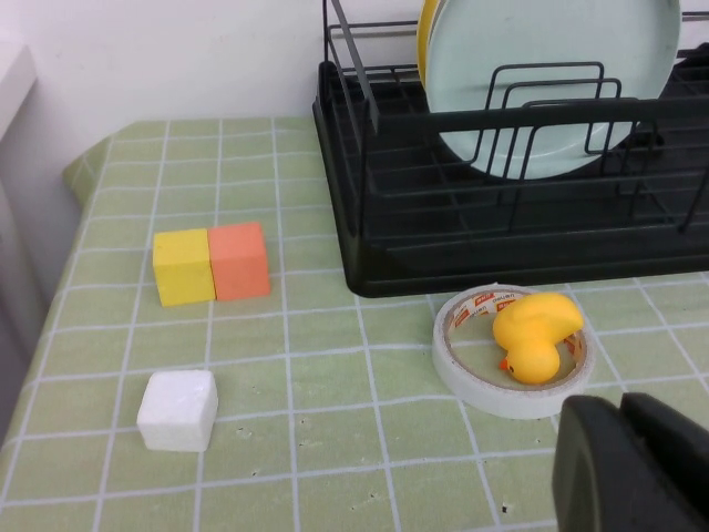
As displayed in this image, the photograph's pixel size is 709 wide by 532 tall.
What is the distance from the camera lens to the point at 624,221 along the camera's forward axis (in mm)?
497

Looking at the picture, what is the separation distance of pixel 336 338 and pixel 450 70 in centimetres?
24.5

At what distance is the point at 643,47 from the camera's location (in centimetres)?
53.7

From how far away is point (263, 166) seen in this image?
2.009 feet

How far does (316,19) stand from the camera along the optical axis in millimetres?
645

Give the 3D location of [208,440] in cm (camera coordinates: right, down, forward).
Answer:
(-7.9, 9.2, 37.5)

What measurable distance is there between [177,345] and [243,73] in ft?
1.120

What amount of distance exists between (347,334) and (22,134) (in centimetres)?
45.1

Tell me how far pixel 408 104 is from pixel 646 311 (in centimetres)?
31.3

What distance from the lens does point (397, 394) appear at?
0.401 meters

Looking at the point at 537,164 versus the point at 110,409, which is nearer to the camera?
the point at 110,409

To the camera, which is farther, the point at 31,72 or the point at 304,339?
the point at 31,72

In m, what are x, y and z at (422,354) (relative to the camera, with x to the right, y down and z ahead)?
(0.046, 0.051, 0.427)

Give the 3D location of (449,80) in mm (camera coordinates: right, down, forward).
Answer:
(79, -157, 541)

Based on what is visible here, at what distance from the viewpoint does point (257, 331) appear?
443mm

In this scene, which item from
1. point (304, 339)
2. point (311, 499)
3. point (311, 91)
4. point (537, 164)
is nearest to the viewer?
point (311, 499)

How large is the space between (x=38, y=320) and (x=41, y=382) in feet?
1.215

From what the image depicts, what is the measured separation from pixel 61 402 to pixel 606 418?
0.367 m

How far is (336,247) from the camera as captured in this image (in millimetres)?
515

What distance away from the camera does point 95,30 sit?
62.8cm

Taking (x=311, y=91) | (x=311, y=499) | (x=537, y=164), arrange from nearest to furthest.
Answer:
(x=311, y=499) < (x=537, y=164) < (x=311, y=91)

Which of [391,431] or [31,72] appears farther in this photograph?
[31,72]

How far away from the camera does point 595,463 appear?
8.9 centimetres
